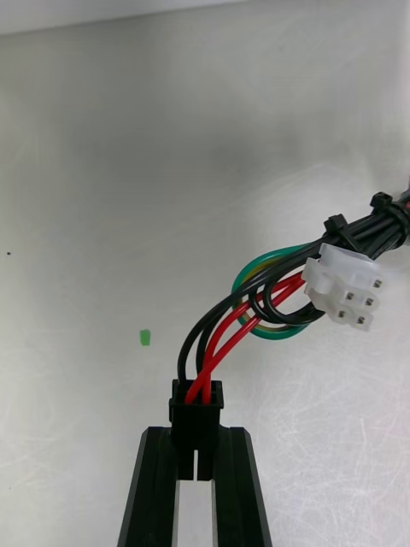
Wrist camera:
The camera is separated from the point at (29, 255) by 17 cm.
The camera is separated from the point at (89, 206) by 17 cm.
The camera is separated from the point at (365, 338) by 16 cm.
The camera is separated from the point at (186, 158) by 16 cm.
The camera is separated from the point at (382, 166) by 16 cm.
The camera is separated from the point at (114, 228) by 17 cm.
